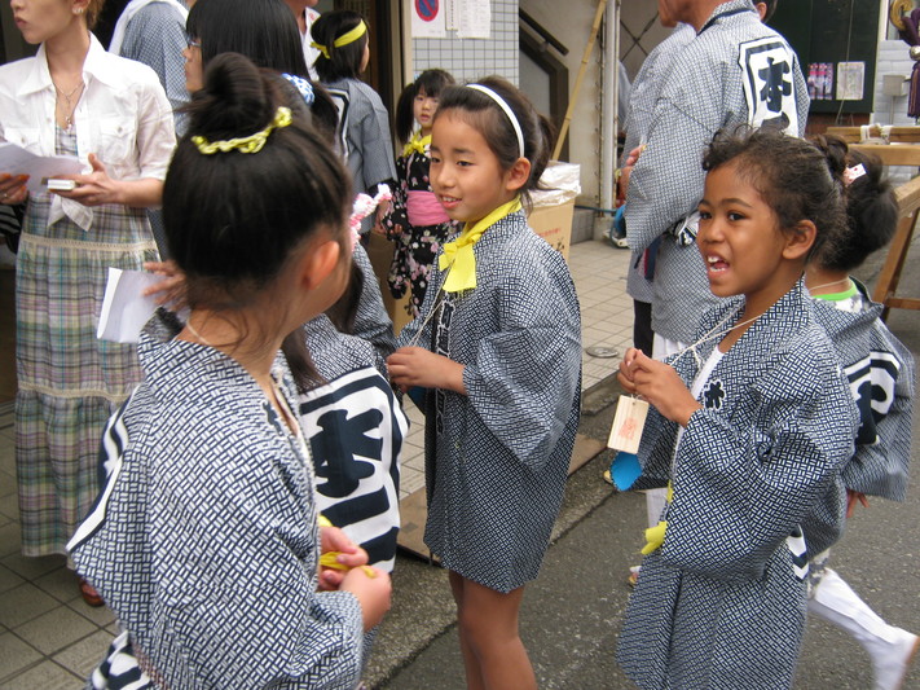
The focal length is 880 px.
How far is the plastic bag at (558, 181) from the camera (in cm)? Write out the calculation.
Edges: (529, 191), (581, 191)
True size ~ 30.2 cm
Apparent size = 581 - 529 = 52 px
Depth = focal length * true size / apparent size = 880 * 30.2 / 52 = 511.1 cm
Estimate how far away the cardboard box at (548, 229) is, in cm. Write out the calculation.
Edges: (565, 202), (565, 259)
True size ~ 33.5 cm
Apparent size = 259 - 202 = 57 px
Depth = focal length * true size / apparent size = 880 * 33.5 / 57 = 517.2 cm
